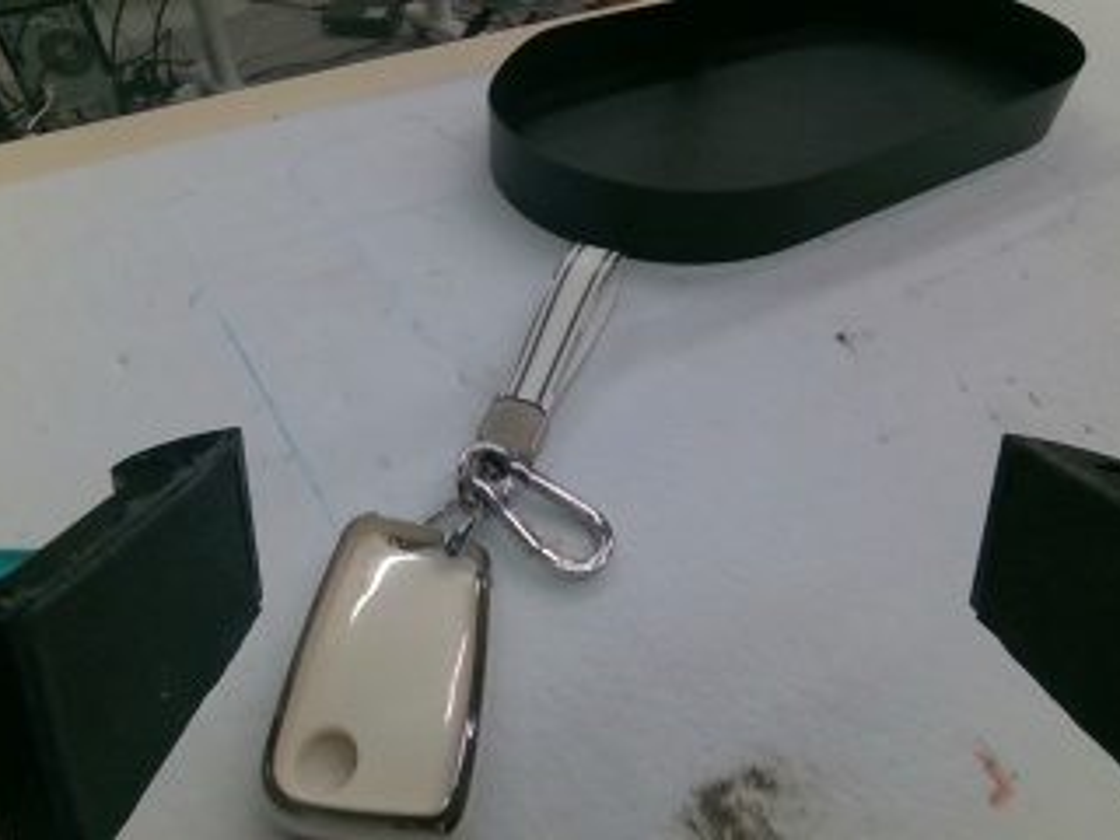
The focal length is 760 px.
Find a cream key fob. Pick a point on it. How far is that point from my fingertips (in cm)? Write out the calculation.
Where the fingertips would meet: pixel (604, 470), depth ≈ 11.4 cm
Cream key fob: pixel (372, 743), depth ≈ 14.6 cm
Ahead = object depth − fingertip depth = 14.6 − 11.4 = 3.2 cm
Right of the fingertips ≈ -4.2 cm
Down from the fingertips ≈ 5.5 cm
Straight-line distance = √(ahead² + right² + down²) = √(3.2² + (-4.2)² + 5.5²) = 7.6 cm
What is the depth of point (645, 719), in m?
0.164
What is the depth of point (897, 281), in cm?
27.3
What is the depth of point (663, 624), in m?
0.179
